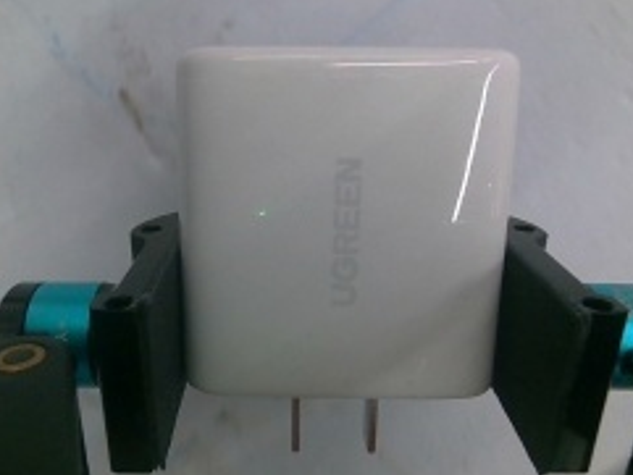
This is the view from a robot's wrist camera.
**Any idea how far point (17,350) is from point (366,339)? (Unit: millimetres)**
50 mm

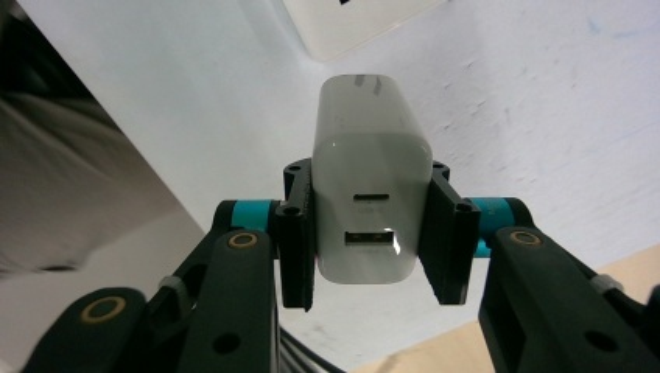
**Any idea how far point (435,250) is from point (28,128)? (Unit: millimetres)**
446 mm

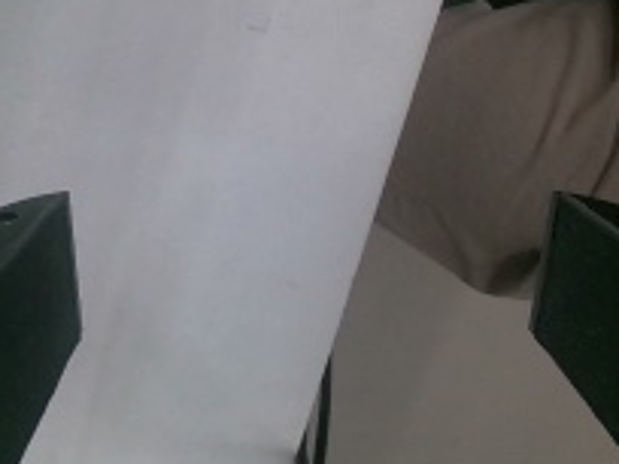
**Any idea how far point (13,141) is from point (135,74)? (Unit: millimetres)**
47 mm

